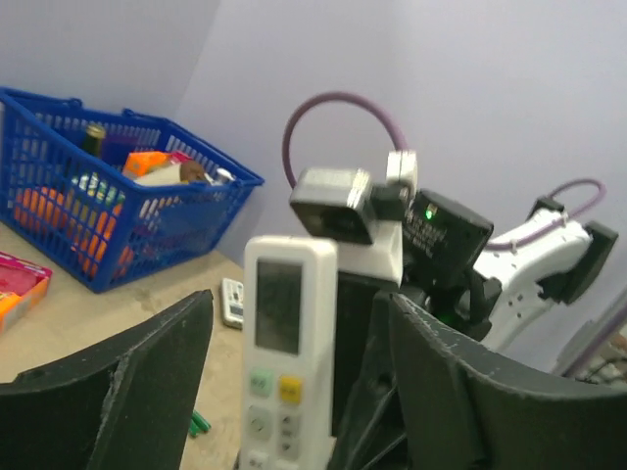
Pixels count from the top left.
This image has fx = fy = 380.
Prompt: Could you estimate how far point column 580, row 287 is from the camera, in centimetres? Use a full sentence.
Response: The depth of point column 580, row 287 is 46.6 centimetres.

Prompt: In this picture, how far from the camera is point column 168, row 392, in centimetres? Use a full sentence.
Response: From the lens, point column 168, row 392 is about 10.7 centimetres away.

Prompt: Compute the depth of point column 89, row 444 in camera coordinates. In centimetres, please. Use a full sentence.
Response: The camera is separated from point column 89, row 444 by 7.0 centimetres.

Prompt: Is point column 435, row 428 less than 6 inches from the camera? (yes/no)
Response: Yes

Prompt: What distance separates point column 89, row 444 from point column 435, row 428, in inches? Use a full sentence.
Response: The vector from point column 89, row 444 to point column 435, row 428 has a length of 2.9 inches.

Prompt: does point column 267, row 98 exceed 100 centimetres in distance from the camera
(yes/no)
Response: No

